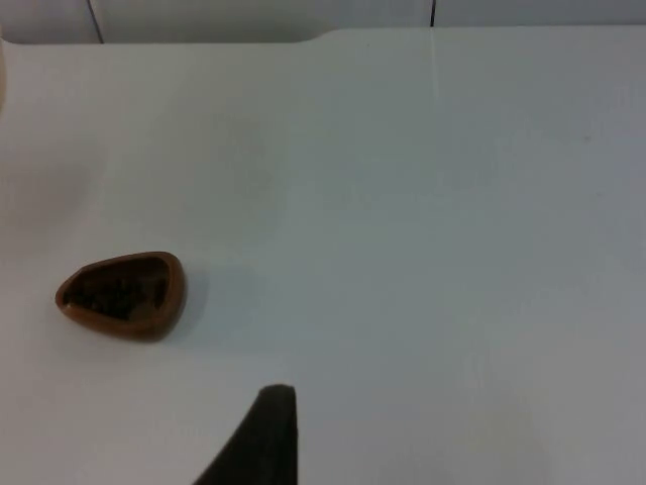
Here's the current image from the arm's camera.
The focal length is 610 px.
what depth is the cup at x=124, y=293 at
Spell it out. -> Forty-eight centimetres
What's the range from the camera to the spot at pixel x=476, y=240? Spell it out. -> Fifty-one centimetres
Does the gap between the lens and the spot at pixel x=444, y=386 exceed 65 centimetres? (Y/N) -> N
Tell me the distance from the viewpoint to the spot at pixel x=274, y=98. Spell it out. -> Sixty-five centimetres
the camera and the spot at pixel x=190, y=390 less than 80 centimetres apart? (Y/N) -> Y
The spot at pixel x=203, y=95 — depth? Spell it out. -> Sixty-five centimetres
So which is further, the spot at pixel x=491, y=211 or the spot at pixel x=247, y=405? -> The spot at pixel x=491, y=211
